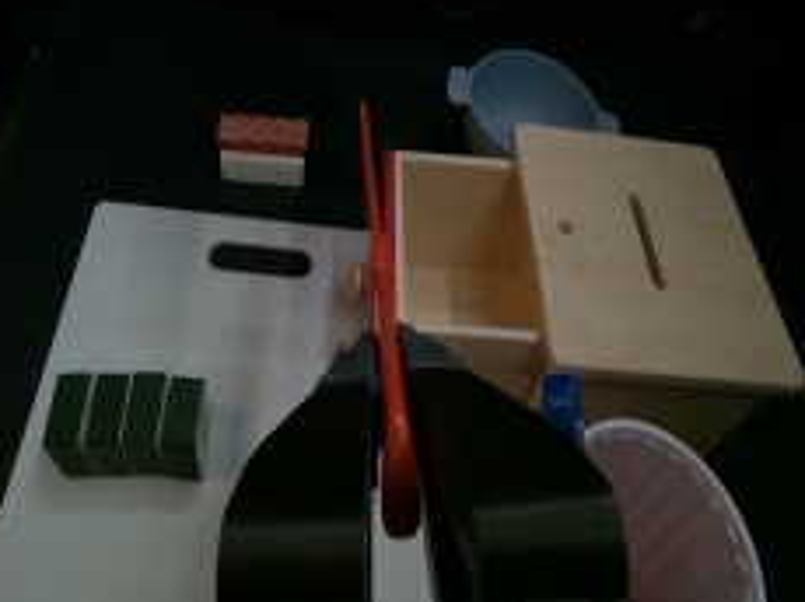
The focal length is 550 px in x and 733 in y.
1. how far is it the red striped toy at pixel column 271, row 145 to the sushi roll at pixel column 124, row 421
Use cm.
20.9 centimetres
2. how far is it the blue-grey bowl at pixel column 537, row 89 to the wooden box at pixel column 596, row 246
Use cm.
23.1 centimetres
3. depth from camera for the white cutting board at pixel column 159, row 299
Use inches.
15.8 inches
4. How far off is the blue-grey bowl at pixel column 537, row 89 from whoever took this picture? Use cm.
50.6 centimetres
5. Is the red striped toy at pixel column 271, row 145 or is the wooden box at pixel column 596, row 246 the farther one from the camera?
the red striped toy
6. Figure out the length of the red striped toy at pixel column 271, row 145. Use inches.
2.7 inches
